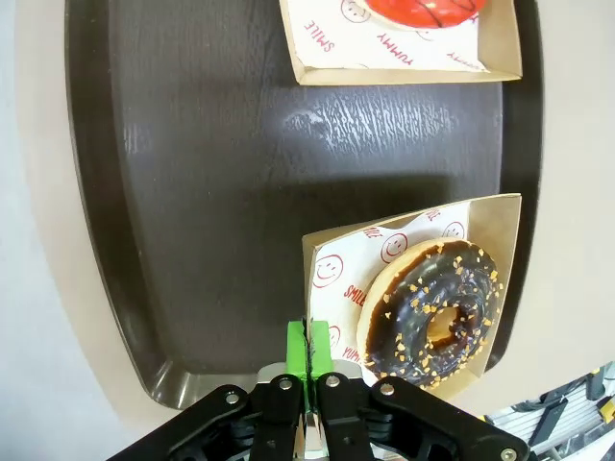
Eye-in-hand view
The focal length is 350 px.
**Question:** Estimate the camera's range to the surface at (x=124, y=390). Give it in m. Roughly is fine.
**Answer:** That's 0.26 m.

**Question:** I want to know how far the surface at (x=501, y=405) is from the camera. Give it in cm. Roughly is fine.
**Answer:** I'd say 31 cm.

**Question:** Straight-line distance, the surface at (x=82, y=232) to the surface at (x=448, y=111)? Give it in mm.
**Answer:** I'd say 257 mm.

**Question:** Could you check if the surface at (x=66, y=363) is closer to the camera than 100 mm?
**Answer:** No

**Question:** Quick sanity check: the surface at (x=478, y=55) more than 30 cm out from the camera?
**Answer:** No

